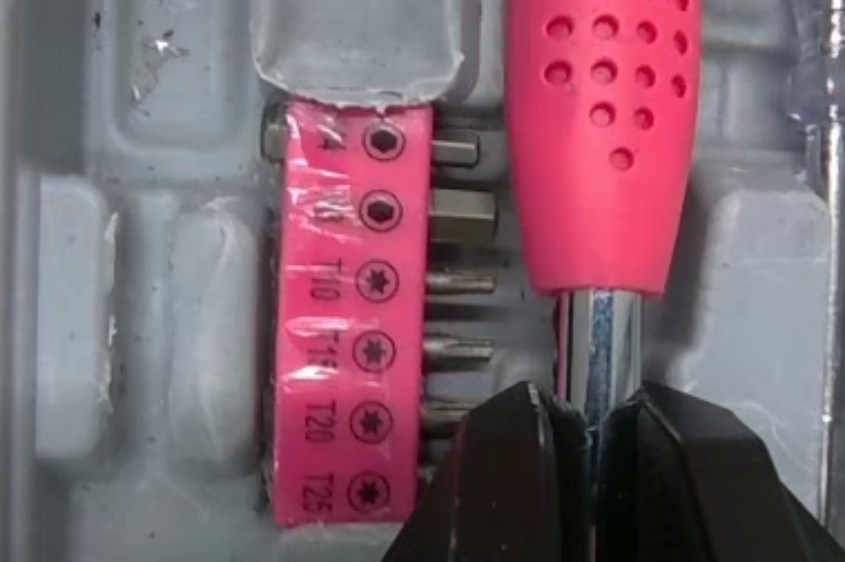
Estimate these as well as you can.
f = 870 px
Operator: To place the handle near [603, 18] at the pink bit strip near [346, 333], which direction across the image would it travel, left or right?
Robot: Left
Operator: Relative to the photo, should the pink bit strip near [346, 333] be pushed down or up so it arrives at the handle near [603, 18]?
Robot: Up
